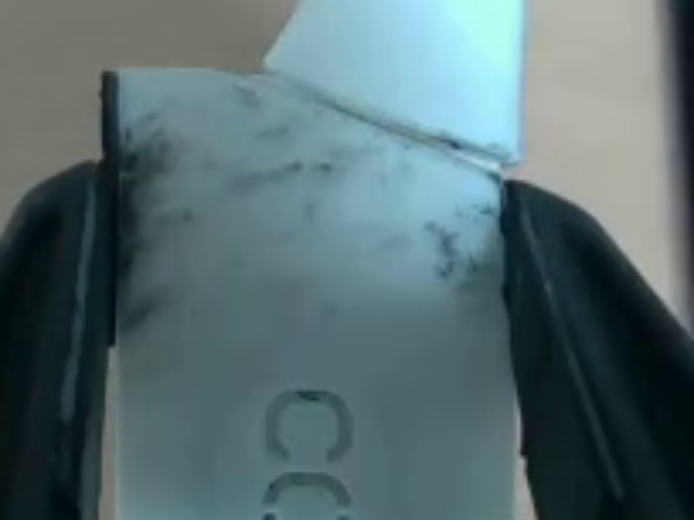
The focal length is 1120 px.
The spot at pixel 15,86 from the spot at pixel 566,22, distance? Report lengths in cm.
13.4
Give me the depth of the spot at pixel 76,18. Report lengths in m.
0.259
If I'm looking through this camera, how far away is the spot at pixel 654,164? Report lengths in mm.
268
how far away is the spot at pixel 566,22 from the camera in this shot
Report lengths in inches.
10.9
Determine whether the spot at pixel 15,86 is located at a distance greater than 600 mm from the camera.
No.
